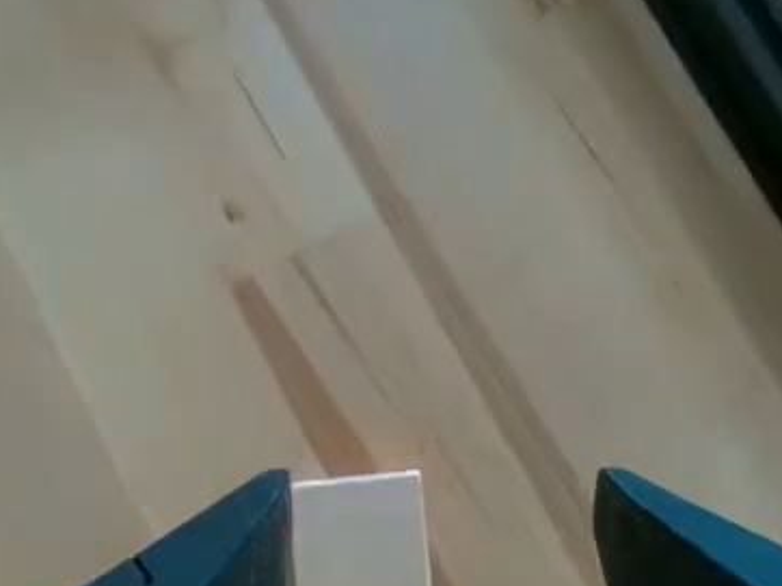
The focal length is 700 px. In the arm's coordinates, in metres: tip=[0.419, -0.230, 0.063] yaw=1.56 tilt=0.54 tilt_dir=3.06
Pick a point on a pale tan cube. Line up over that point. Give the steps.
Pale tan cube: pixel (361, 543)
Going straight down, the gripper lands at: (416, 499)
Error right in the image ≈ -0.014 m
Error up in the image ≈ -0.011 m
Image right, in the arm's axes = (cos(yaw), sin(yaw)) = (cos(1.56), sin(1.56)) = (0.011, 1.000)
Image up, in the arm's axes = (-sin(yaw), cos(yaw)) = (-1.000, 0.011)
Move = error right × image right + error up × image up = -0.014 × (0.011, 1.000) + (-0.011) × (-1.000, 0.011) = (0.011, -0.014) m
Target = tip + move = (0.419, -0.230) + (0.011, -0.014) = (0.430, -0.244) m
Length of the move = √(0.011² + (-0.014)²) = 0.018 m
Lined up before the move (within 0.02 m)? 0.018 < 0.02, so yes
